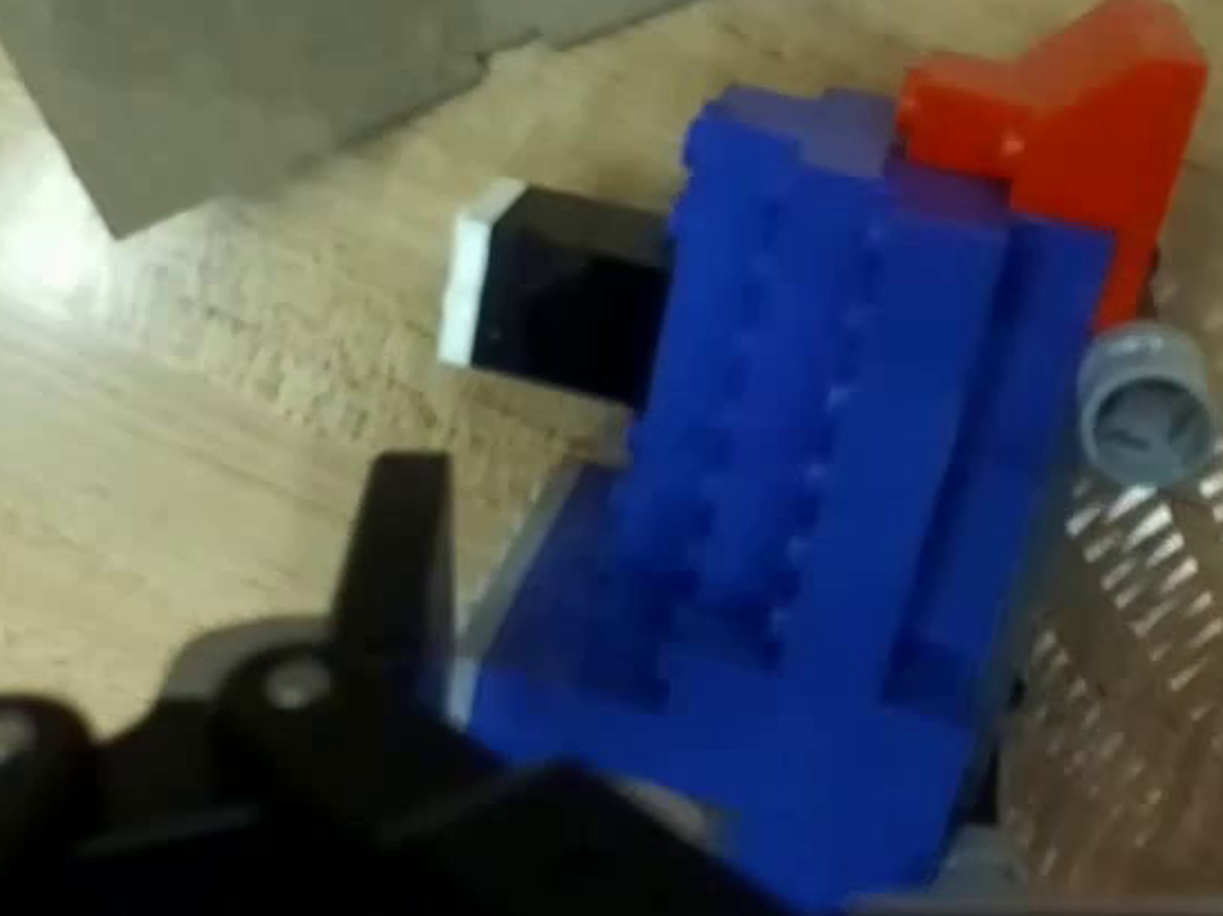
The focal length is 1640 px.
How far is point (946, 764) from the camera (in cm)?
15.3
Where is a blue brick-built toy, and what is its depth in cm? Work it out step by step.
Pixel: (751, 637)
Opposite edges: (687, 795), (952, 173)
Span in pixels = √((952 − 687)² + (795 − 173)²) = 676 px
Physical span ≈ 6.4 cm
Depth = focal length × physical span ÷ span in pixels = 1640 × 6.4 ÷ 676 = 15.5 cm
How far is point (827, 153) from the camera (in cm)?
15.0
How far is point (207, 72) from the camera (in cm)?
18.6
